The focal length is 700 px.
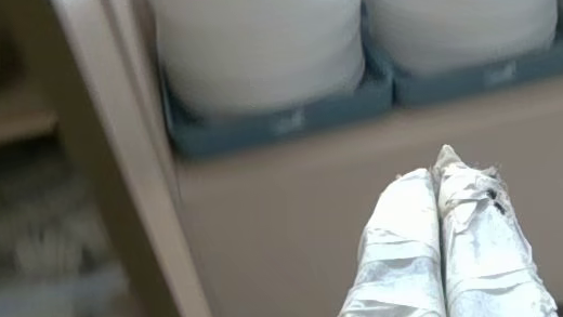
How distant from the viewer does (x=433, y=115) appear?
2.778ft

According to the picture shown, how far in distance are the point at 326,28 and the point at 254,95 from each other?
112mm

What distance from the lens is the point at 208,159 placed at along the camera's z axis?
839mm

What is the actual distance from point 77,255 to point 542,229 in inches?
25.26

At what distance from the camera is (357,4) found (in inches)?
33.54

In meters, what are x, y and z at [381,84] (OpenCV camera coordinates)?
(0.123, -0.088, 0.849)

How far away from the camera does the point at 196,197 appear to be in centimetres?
80.0

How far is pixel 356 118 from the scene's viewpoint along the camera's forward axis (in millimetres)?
854

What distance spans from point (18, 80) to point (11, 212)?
0.25 m

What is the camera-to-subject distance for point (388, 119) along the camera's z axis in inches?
33.55

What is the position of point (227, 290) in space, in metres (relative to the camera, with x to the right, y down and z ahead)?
(-0.065, 0.167, 0.881)

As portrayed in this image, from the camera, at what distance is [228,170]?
32.36 inches

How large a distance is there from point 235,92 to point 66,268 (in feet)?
1.16

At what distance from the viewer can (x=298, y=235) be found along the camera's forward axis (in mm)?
855

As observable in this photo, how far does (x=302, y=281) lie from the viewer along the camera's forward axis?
35.41 inches

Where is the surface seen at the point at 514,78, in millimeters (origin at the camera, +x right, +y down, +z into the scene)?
(292, -100, 855)
